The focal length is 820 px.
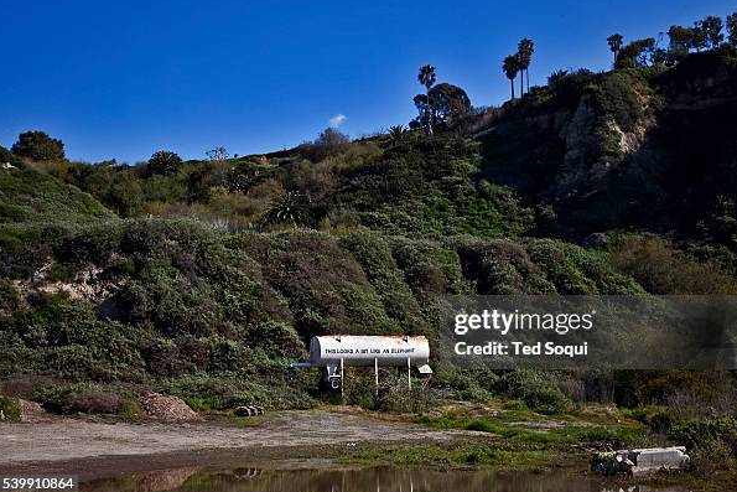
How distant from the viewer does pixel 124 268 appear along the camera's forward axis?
32.4 m

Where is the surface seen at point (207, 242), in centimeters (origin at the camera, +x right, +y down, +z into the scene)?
(-702, -16, 3590)

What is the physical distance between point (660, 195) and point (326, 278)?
3139 cm

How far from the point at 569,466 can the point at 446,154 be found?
182 feet

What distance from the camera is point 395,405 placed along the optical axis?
26485mm

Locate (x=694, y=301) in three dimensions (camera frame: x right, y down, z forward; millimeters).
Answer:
(14227, 2434, 35879)

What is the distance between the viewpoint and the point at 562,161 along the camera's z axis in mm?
63584

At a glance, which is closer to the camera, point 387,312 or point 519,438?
point 519,438

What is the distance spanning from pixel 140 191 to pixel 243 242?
35918 millimetres

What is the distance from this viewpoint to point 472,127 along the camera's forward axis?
7918cm

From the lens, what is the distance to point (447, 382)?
30.5 metres

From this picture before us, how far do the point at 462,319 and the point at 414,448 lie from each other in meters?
19.8

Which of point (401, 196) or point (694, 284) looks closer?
point (694, 284)

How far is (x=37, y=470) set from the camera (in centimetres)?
1427

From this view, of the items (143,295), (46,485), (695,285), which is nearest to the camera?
(46,485)

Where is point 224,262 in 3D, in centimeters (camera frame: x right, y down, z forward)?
(-617, 69, 3533)

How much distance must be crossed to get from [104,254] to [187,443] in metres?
16.2

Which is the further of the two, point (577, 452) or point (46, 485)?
point (577, 452)

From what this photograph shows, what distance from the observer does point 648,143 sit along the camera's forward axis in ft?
207

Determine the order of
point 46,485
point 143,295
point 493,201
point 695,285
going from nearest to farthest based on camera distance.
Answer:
point 46,485
point 143,295
point 695,285
point 493,201

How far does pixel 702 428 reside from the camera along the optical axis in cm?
1665

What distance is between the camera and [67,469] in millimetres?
14621

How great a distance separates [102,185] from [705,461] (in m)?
62.4
